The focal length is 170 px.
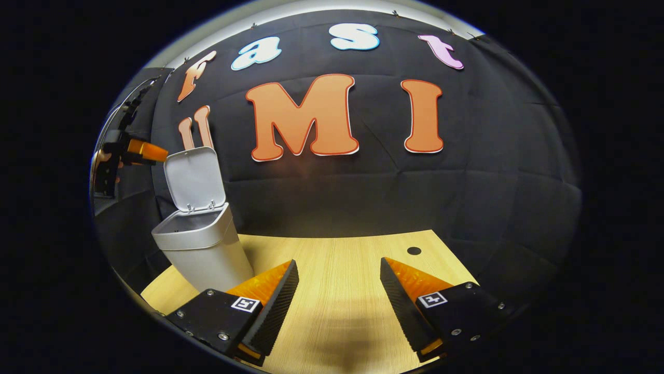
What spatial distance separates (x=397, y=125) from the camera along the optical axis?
415mm

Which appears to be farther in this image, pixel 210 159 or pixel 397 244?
pixel 397 244

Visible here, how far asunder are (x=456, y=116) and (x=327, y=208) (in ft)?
1.867

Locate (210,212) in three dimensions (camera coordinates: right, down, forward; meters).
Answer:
(-0.343, 0.067, 0.371)

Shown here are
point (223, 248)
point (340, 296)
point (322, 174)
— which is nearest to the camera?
point (223, 248)

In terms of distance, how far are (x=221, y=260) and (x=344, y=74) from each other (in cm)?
61.3

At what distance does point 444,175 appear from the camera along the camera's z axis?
0.471 m

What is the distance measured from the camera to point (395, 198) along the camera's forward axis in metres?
0.523

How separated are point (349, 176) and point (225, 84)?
58.9cm

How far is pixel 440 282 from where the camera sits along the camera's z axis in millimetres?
79

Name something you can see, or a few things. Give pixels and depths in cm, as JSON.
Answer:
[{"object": "bin", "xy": [207, 254], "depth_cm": 24.3}, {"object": "wooden table", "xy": [342, 265], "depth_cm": 49.2}]

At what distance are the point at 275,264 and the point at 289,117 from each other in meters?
0.534

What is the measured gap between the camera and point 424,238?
561 millimetres

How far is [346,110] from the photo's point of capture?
403 mm

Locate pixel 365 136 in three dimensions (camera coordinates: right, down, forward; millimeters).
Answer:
(93, -175, 438)

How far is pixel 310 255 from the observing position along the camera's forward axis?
544 mm

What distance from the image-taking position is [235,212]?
1.941ft

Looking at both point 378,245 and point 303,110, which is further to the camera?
point 378,245
